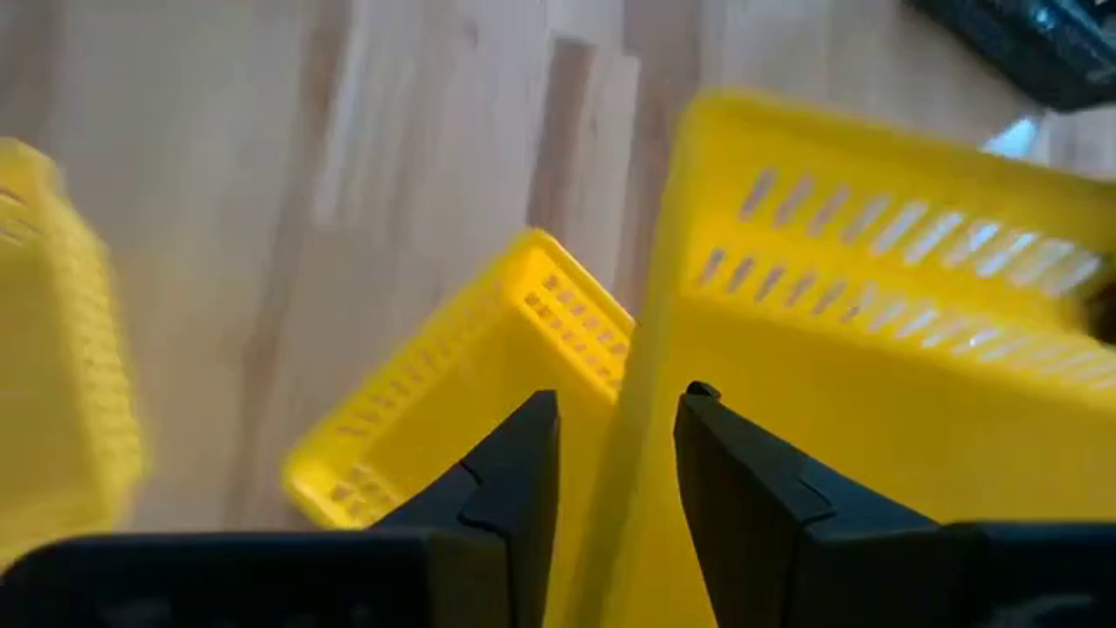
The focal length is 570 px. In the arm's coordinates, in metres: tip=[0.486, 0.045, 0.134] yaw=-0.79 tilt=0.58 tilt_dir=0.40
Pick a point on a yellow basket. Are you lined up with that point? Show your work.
Yellow basket: pixel (72, 452)
Spot straight below the gripper: (514, 412)
Error right in the picture: about -0.156 m
Error up in the picture: about -0.014 m
Picture right, in the arm's axes = (cos(yaw), sin(yaw)) = (cos(-0.79), sin(-0.79)) = (0.704, -0.710)
Picture up, in the arm's axes = (-sin(yaw), cos(yaw)) = (0.710, 0.704)
Move = error right * picture right + error up * picture up = -0.156 * (0.704, -0.710) + (-0.014) * (0.710, 0.704) = (-0.120, 0.101) m
New position = tip + move = (0.486, 0.045) + (-0.120, 0.101) = (0.366, 0.146) m
Distance to move = sqrt((-0.120)^2 + 0.101^2) = 0.157 m
Lined up (within 0.02 m)? 0.157 >= 0.02, so no
